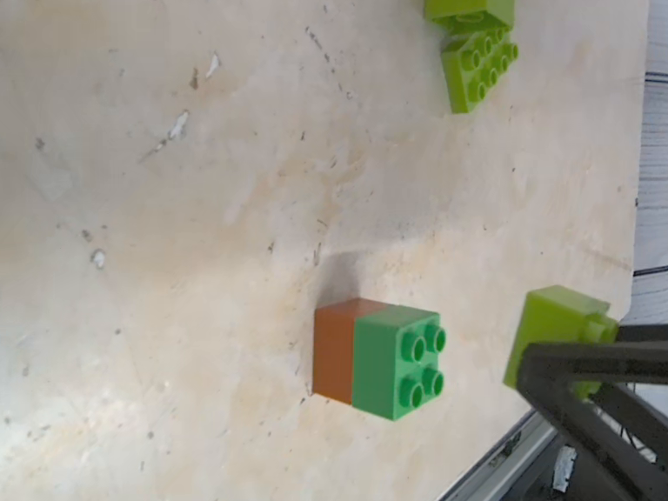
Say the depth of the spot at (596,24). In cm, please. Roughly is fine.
The camera is 49 cm from the spot at (596,24).
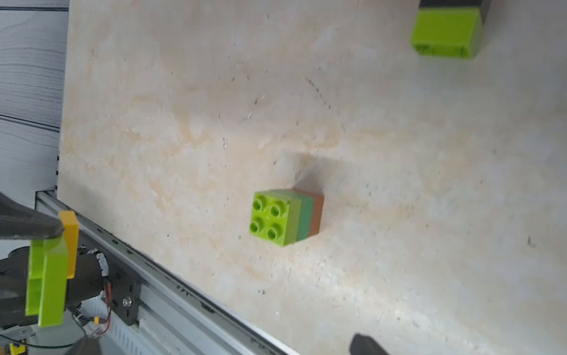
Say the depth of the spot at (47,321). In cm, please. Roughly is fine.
The camera is 13 cm from the spot at (47,321).
